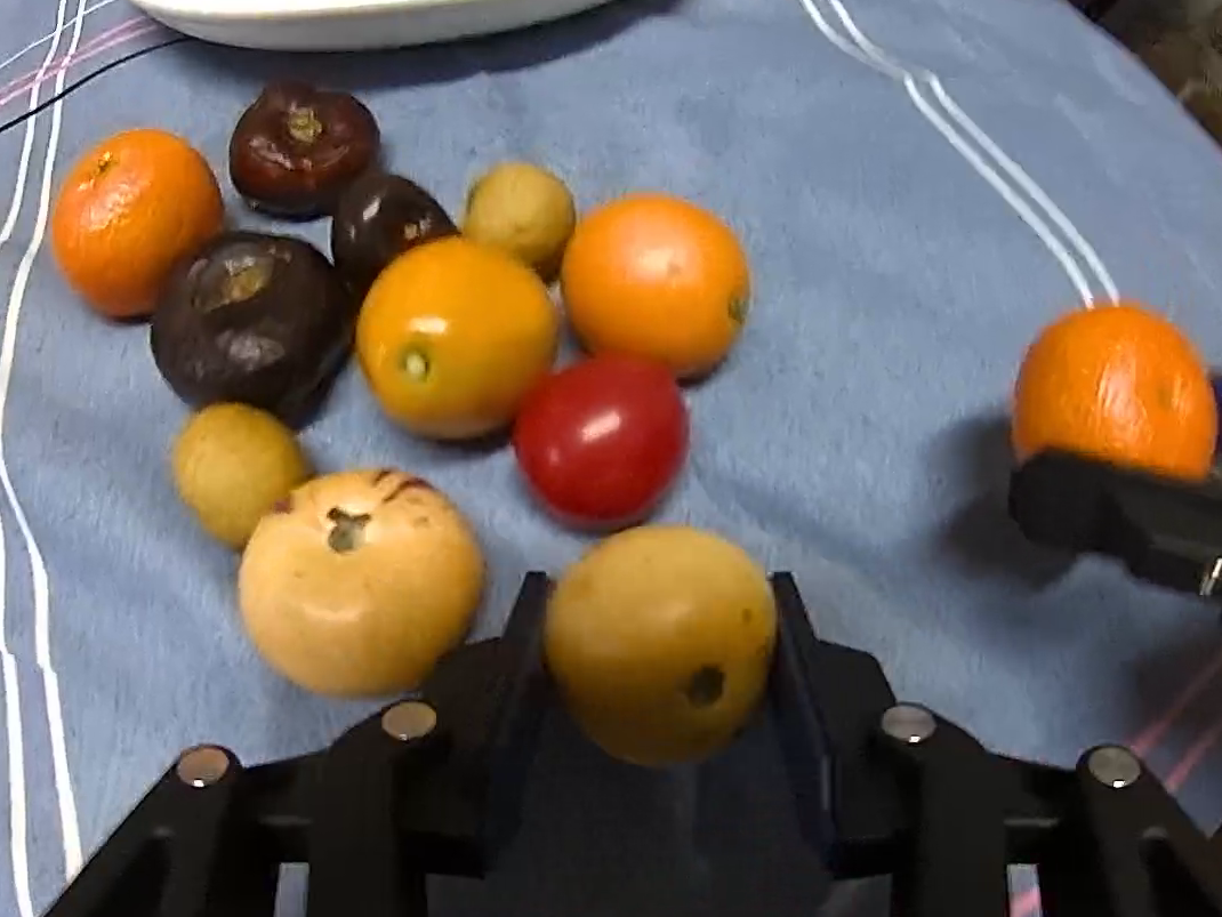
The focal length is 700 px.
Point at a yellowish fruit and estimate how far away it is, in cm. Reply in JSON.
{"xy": [661, 644], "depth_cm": 9.4}
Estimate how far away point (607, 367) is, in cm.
12.4
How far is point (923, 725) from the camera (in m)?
0.075
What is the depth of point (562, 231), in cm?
15.4
